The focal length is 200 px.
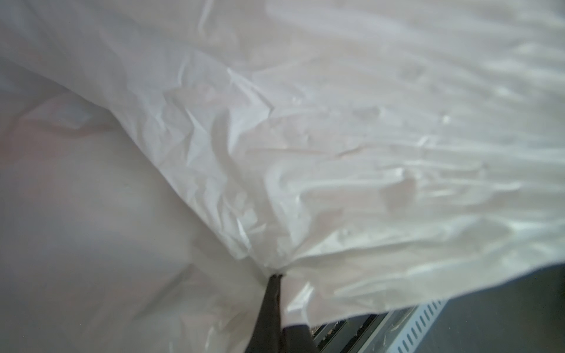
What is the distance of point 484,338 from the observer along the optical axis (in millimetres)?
339

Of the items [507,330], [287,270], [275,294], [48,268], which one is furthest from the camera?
[507,330]

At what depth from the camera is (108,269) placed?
18.1 centimetres

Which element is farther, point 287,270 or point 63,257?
point 63,257

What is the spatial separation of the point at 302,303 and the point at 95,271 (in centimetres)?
18.6

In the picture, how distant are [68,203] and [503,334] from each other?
0.67 metres

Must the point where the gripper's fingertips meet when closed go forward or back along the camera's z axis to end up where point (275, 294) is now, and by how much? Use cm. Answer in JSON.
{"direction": "back", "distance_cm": 1.7}

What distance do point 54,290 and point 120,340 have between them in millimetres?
68

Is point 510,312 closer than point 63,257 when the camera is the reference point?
No

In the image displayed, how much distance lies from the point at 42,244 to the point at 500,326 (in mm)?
661

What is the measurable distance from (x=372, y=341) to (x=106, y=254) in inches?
12.93

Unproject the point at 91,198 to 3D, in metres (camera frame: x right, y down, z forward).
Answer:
(-0.171, 0.024, 0.182)

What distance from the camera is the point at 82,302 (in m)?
0.17

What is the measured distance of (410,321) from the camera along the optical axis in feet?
0.95

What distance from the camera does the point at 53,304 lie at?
16.5cm

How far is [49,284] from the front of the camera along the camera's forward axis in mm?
166

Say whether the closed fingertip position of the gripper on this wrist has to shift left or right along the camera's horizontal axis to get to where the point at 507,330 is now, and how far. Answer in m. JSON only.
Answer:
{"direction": "right", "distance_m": 0.419}

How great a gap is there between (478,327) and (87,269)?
1.850 feet

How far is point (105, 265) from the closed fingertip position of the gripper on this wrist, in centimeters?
18.2

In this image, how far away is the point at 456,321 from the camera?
1.053 feet

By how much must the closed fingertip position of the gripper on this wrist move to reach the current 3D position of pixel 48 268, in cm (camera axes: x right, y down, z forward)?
(-19.4, 2.7, 7.2)

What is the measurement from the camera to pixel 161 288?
0.19 meters

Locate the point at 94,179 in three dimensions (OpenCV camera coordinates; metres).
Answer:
(-0.169, 0.007, 0.182)

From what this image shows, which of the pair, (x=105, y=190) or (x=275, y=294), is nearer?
(x=275, y=294)

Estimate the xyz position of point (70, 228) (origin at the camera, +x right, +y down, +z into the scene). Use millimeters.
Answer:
(-184, 47, 175)

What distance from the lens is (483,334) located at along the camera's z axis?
1.115 ft

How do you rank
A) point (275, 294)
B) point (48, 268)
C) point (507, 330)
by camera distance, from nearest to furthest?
point (275, 294)
point (48, 268)
point (507, 330)
